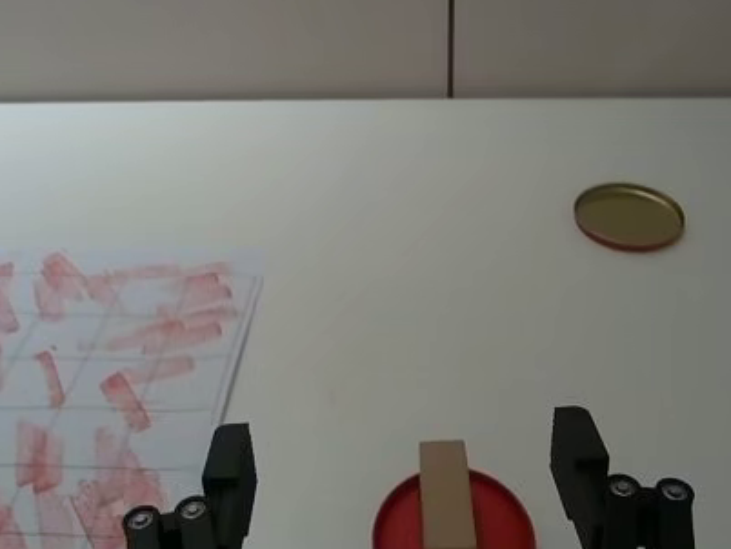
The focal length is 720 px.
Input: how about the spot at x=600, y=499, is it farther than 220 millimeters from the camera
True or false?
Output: false
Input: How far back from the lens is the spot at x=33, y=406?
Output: 372 millimeters, roughly.
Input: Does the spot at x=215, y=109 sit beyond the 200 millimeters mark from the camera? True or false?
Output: true
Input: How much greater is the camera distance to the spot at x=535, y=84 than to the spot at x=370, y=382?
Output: 192 millimeters farther.
